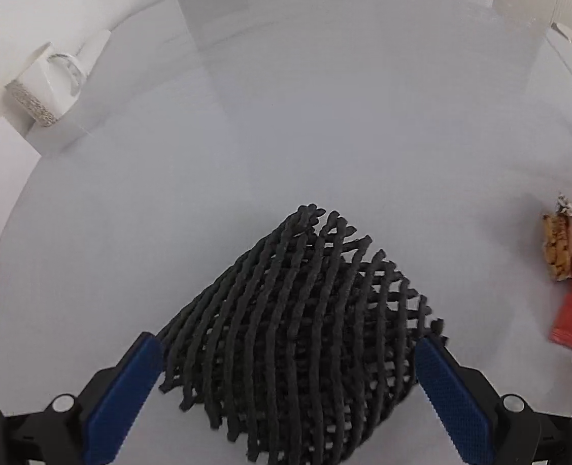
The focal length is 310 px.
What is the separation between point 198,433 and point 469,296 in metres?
0.176

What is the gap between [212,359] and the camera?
126 millimetres

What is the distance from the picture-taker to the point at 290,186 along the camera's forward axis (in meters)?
0.209

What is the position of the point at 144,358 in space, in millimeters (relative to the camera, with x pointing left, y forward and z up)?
(51, 97, -44)

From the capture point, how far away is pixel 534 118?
0.216m

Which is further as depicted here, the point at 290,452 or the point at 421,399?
the point at 421,399

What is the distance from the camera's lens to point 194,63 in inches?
12.17

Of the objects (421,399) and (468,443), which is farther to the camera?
(421,399)

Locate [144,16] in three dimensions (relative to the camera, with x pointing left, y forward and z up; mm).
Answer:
(270, 452, 423)

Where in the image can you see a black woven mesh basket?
(304,350)

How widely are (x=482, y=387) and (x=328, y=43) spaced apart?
1.091ft

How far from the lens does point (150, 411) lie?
152 millimetres

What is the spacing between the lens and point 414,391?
140 millimetres

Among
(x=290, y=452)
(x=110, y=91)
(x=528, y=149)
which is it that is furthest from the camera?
(x=110, y=91)

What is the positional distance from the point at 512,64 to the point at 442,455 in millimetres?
396

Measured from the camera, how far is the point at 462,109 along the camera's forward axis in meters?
0.226

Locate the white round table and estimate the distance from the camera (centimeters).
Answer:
[293,126], 23.5 centimeters

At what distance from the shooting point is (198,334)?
13.6 centimetres

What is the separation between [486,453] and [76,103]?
49.6cm
